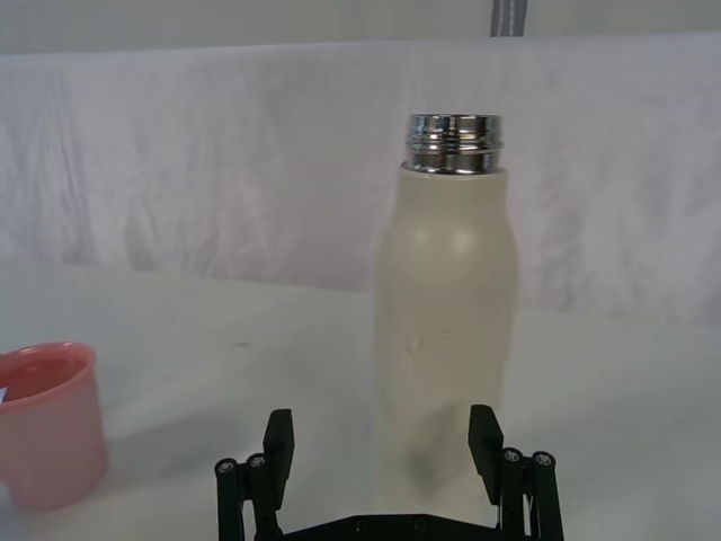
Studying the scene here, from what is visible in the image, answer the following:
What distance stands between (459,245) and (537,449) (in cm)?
20.4

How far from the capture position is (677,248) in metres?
0.525

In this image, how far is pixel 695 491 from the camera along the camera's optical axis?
0.907 feet

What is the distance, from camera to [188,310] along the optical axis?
1.739 feet

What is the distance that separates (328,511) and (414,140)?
0.707 feet

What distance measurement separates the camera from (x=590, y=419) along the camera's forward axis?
341 millimetres

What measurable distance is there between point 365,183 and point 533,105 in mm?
222

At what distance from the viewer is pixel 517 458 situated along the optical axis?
5.76 inches

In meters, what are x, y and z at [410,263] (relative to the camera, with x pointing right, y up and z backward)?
(0.020, 0.006, -0.190)

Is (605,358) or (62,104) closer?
(605,358)

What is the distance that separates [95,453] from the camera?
10.81 inches

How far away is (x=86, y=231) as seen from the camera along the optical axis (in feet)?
2.372

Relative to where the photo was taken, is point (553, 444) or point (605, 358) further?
point (605, 358)

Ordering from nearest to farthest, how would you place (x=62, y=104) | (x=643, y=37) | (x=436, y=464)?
(x=436, y=464), (x=643, y=37), (x=62, y=104)

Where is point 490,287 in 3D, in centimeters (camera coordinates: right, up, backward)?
(5.3, -0.4, -18.7)

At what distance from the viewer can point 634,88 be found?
19.13 inches

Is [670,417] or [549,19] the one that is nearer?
[670,417]

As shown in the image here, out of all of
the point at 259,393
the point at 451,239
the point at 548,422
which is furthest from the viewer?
the point at 259,393

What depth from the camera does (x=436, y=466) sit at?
0.216 metres

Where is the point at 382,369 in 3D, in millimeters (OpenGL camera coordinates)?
(9, -45, -220)

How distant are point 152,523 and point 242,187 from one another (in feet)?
1.533

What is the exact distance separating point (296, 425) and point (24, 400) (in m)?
0.172

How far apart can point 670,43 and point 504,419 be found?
440 millimetres
